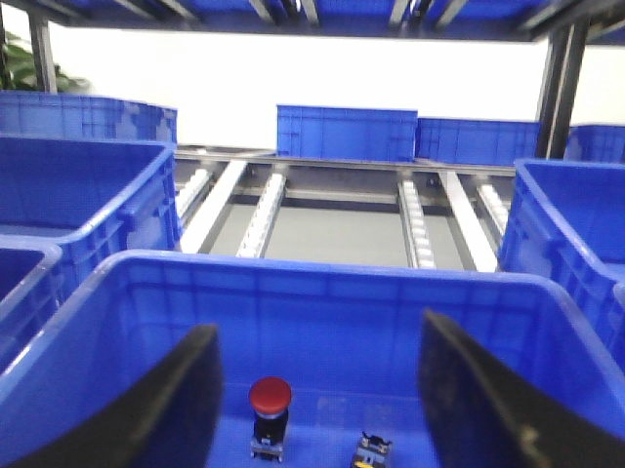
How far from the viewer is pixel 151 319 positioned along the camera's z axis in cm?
50.2

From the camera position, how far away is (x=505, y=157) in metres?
1.80

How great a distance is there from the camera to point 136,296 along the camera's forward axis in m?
0.49

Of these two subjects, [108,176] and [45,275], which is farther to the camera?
[108,176]

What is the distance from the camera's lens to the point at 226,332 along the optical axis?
0.50 m

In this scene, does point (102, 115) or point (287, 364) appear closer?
point (287, 364)

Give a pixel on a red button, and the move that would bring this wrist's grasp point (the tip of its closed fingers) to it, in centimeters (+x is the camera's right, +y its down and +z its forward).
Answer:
[270,398], offset (-3.8, 12.5, 31.5)

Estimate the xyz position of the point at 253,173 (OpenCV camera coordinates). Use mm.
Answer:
(-132, -118, 1132)

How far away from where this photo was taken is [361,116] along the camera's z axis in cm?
145.2

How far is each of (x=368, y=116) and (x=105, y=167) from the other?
0.87 meters

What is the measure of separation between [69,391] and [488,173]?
0.96 m

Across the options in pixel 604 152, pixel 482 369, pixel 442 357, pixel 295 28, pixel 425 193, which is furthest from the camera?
pixel 295 28

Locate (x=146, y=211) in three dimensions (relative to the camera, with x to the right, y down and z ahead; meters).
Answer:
(-0.221, -0.016, 0.655)

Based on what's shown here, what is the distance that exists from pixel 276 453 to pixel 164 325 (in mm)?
171

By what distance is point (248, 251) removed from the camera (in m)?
0.81

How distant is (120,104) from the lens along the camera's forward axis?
1531mm

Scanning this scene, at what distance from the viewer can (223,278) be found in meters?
0.47
